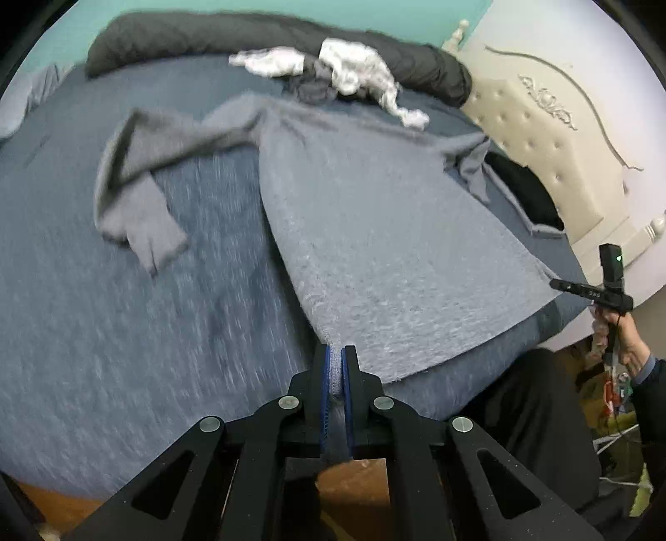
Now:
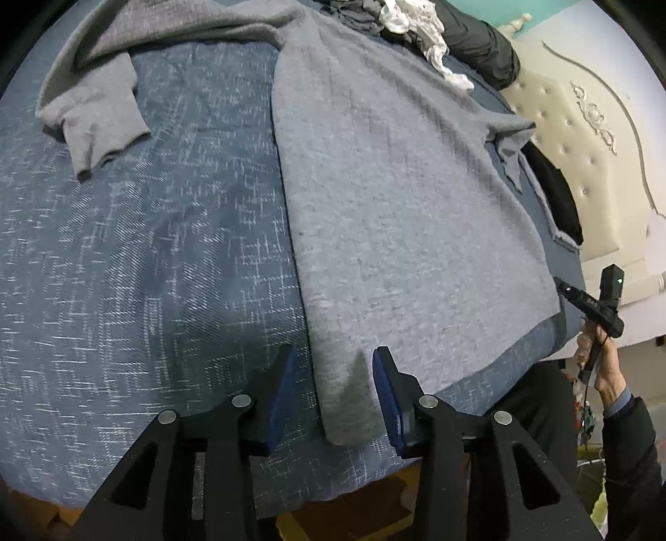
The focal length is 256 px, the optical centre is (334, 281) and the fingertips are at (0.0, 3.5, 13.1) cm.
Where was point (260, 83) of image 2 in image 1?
[252, 188]
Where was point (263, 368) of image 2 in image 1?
[302, 372]
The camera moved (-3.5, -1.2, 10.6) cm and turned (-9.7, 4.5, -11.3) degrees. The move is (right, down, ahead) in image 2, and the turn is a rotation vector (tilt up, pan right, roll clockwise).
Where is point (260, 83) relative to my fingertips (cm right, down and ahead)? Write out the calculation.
In image 1: (252, 188)
Lens distortion: too large to triangulate
Depth by eye ≈ 19.1 cm
Right of the camera ≈ -7.4 cm
Down from the camera ≈ -19.7 cm
Offset = (right, down, depth) − fingertips = (-7.4, -19.7, 19.1) − (0.0, 3.5, 13.1) = (-7.4, -23.2, 6.0) cm
Between the fingers? no
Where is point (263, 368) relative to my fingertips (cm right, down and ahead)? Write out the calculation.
In image 1: (302, 372)
Lens distortion: small
Without the rotation = (302, 372) rotated by (9.7, -4.5, 11.3) degrees = (271, 317)
Disparity in y = 317 − 368 = -51 px
Pixels from centre = 317 − 281 = 36 px
Depth = (focal length × move down − pixels from centre × move ahead) ÷ disparity = (256 × (-1.2) − 36 × 10.6) ÷ (-51) = (-307.2 − 381.6) ÷ (-51) = -688.8 ÷ (-51) = 13.5 cm
Right of the camera ≈ -4.0 cm
Down from the camera ≈ 4.9 cm
Offset = (right, down, depth) − fingertips = (-4.0, 4.9, 13.5) − (0.0, 3.5, 13.1) = (-4.0, 1.4, 0.4) cm
Between the fingers? maybe
